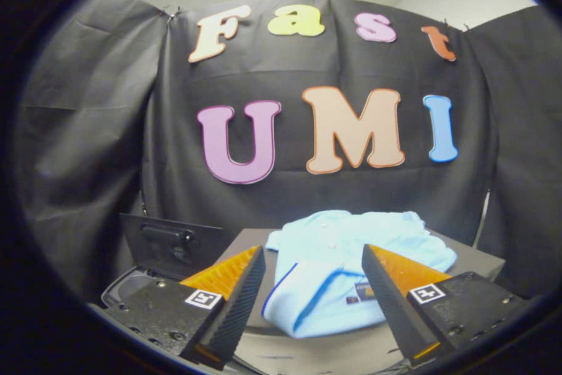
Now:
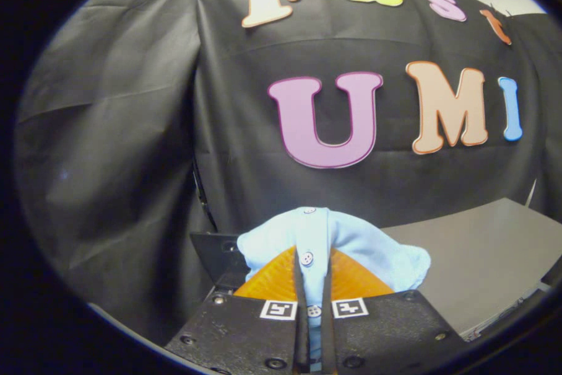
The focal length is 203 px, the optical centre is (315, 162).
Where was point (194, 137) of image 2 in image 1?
[143, 148]
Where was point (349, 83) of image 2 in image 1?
[253, 111]
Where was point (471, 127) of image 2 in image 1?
[380, 149]
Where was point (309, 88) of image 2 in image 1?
[224, 115]
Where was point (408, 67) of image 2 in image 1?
[305, 94]
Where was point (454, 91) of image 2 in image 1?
[357, 113]
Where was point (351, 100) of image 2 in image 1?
[254, 125]
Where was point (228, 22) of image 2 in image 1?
[182, 55]
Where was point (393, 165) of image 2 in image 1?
[295, 183]
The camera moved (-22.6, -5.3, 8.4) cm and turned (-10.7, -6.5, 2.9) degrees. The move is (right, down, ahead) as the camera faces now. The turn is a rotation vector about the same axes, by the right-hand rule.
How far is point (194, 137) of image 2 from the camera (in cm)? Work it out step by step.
Same point in image 1: (143, 148)
Lens distortion: too large to triangulate
Depth ≈ 52.7 cm
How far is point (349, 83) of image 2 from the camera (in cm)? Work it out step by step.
Same point in image 1: (253, 111)
Lens distortion: too large to triangulate
Depth ≈ 49.8 cm
